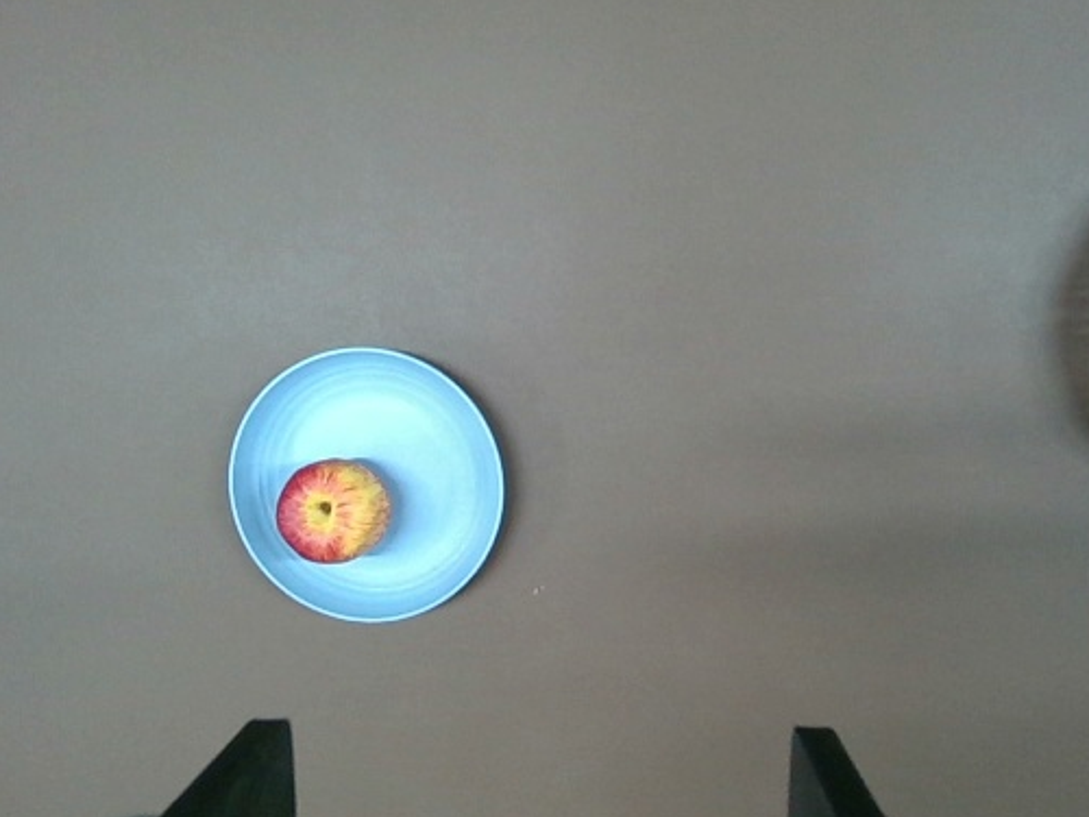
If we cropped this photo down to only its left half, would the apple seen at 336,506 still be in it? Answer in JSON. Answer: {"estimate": "yes"}
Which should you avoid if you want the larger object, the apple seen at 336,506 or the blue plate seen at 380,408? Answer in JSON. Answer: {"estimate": "the apple"}
